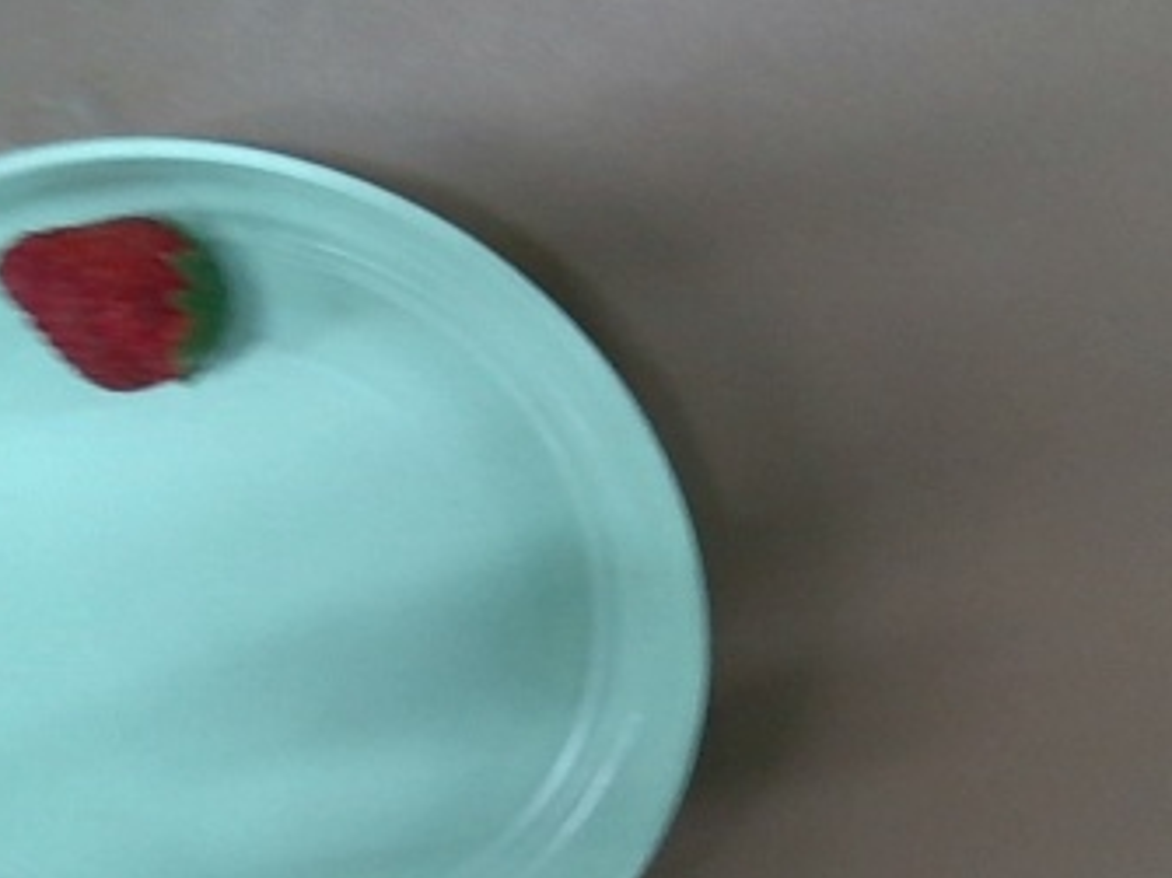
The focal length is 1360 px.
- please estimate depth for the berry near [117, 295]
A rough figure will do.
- 24 cm from the camera.
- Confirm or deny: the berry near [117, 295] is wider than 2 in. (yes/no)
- no
